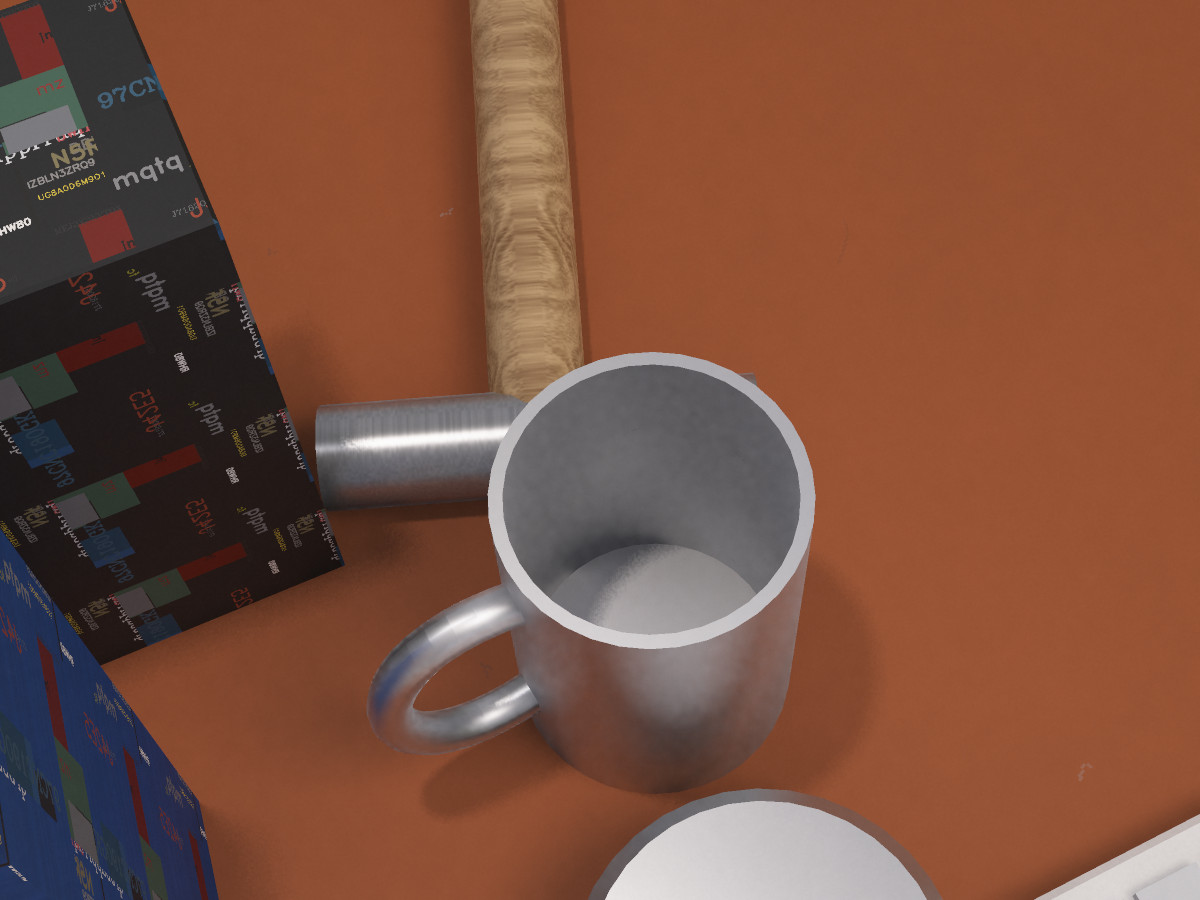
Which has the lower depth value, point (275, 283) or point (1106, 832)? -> point (1106, 832)
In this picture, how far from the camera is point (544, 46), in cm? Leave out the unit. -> 55.3
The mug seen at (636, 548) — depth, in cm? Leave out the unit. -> 50.5
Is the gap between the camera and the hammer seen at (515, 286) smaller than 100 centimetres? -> yes
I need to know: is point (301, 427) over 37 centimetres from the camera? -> yes
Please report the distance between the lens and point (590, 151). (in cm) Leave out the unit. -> 56.4
